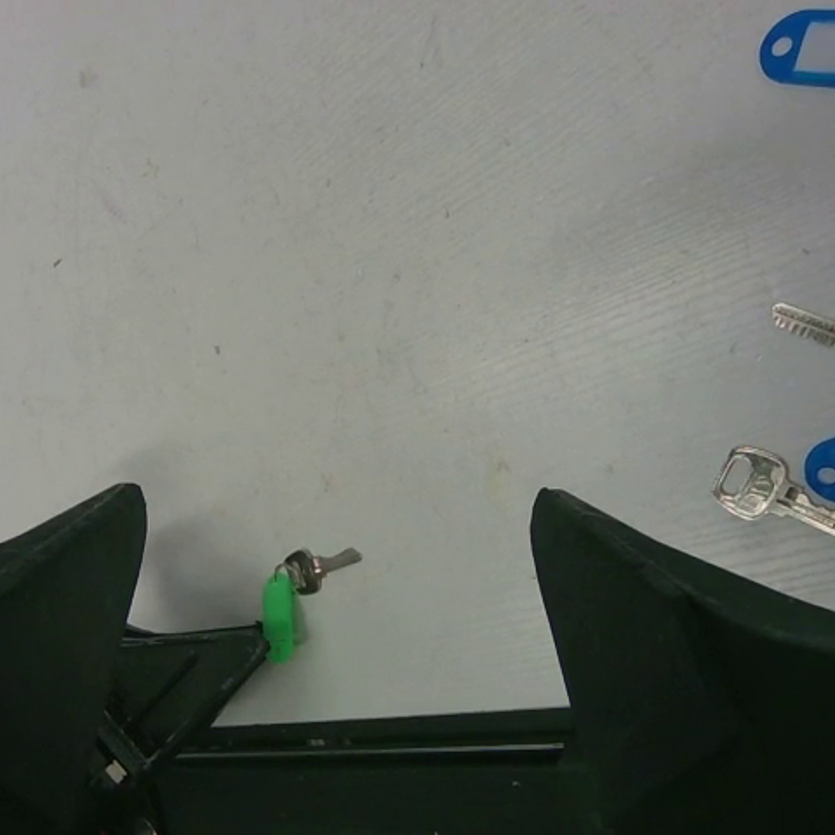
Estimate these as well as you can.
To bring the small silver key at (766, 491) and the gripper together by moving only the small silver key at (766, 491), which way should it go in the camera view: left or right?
left
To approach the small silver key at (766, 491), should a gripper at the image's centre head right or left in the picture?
right
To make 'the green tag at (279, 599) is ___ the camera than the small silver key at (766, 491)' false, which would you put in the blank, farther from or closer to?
closer to
